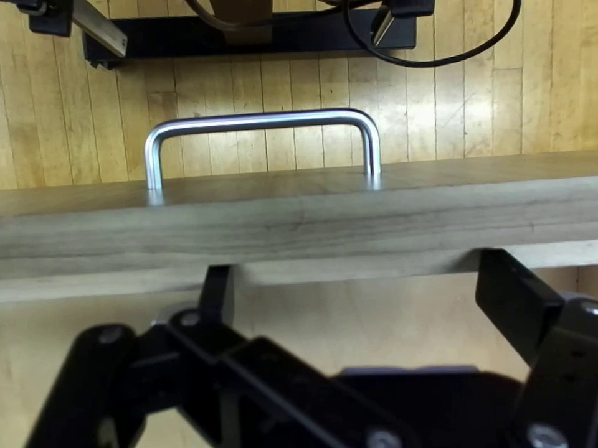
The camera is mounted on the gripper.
Query: Measure how much further back the surface at x=26, y=35 is relative to the surface at x=113, y=245. In mm, please. Tell me briefly.
Result: Approximately 721 mm.
Query: Measure how much further back the surface at x=576, y=24 is relative to the surface at x=23, y=221. In mm, please. Tell me briefly.
Result: Approximately 790 mm.
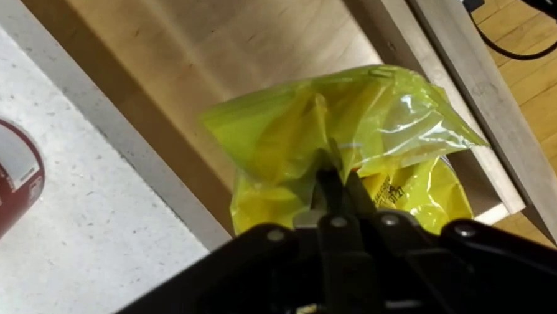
Query: Measure how much further back the surface at x=15, y=81 is relative to the surface at x=373, y=104. In mm, please. Tell me briefly.
Result: Approximately 54 mm.
Query: Measure how much further back the surface at x=346, y=39 is relative to the surface at x=279, y=121. In mm, please. Tell me briefly.
Result: Approximately 198 mm.
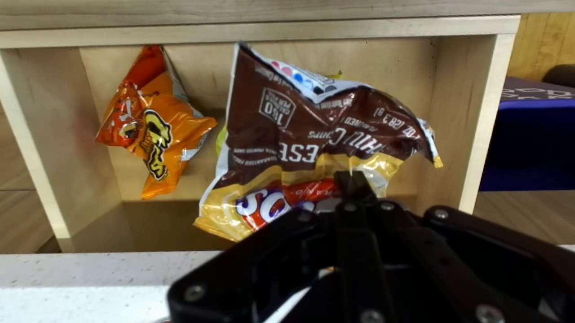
Query: Measure how much further back the surface at x=435, y=22 is relative to the surface at x=327, y=159. In mm, please. Tell me briefly.
Result: Approximately 46 mm.
Query: Measure how much further back the surface at x=137, y=150 is relative to the surface at x=462, y=283. In mm, please. Tell me briefly.
Result: Approximately 219 mm.
